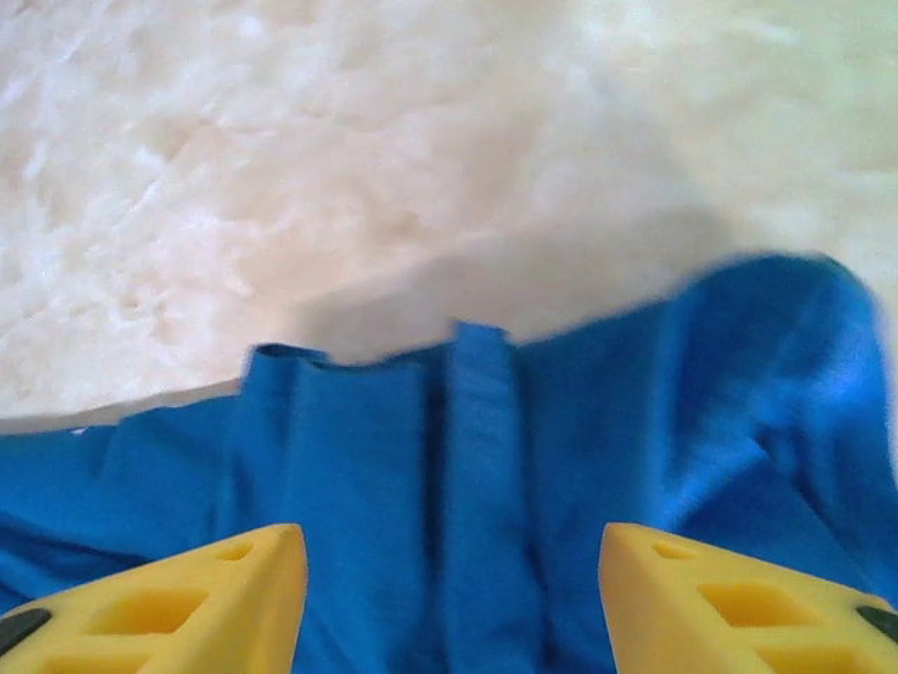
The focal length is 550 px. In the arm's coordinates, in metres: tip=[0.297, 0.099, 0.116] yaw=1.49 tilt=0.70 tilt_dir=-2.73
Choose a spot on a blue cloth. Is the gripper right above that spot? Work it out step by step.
Blue cloth: at (385, 480)
Spot straight below the gripper: (551, 496)
Gap right in the image ≈ -0.048 m
Gap up in the image ≈ 0.005 m
Image right, in the arm's axes = (cos(yaw), sin(yaw)) = (cos(1.49), sin(1.49)) = (0.081, 0.997)
Image up, in the arm's axes = (-sin(yaw), cos(yaw)) = (-0.997, 0.081)
Move = gap right × image right + gap up × image up = -0.048 × (0.081, 0.997) + 0.005 × (-0.997, 0.081) = (-0.009, -0.047) m
New position = tip + move = (0.297, 0.099) + (-0.009, -0.047) = (0.288, 0.052) m
Length of the move = √((-0.009)² + (-0.047)²) = 0.048 m
Lined up (within 0.02 m)? 0.048 ≥ 0.02, so no
